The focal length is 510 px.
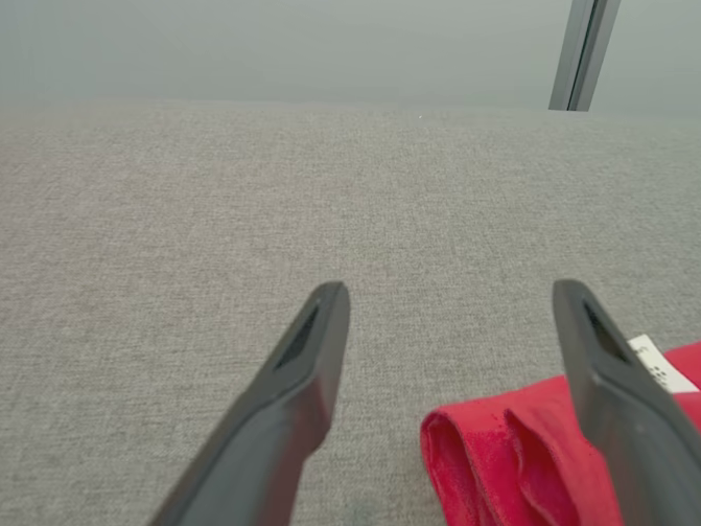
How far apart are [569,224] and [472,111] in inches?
6.59

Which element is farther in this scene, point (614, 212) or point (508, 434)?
point (614, 212)

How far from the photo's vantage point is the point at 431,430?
0.523 feet

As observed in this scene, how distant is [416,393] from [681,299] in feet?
0.42

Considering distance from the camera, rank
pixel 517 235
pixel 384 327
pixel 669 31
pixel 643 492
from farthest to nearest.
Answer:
1. pixel 669 31
2. pixel 517 235
3. pixel 384 327
4. pixel 643 492

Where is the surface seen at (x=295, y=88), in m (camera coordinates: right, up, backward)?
(-0.070, 0.224, -0.682)

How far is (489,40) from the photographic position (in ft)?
2.05

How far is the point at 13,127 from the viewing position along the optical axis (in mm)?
365

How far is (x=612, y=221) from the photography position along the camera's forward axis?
25.3cm

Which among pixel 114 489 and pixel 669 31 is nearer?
pixel 114 489

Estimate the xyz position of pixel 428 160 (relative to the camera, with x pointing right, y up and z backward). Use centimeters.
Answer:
(4.7, 6.2, -31.0)

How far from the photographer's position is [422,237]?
248 millimetres

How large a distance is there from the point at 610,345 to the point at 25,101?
0.43 meters

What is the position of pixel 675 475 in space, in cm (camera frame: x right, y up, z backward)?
(3.9, -2.6, -5.9)

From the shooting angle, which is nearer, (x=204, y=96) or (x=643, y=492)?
(x=643, y=492)

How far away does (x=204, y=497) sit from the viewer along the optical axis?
0.225 ft

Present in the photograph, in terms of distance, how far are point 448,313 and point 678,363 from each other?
0.09 meters

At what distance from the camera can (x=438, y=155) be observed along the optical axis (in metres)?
0.32

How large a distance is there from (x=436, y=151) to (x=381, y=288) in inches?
5.36

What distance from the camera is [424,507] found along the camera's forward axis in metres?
0.16

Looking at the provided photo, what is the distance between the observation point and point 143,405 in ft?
0.62

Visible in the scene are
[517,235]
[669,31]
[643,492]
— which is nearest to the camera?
[643,492]

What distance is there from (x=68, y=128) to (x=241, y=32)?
33.9 cm
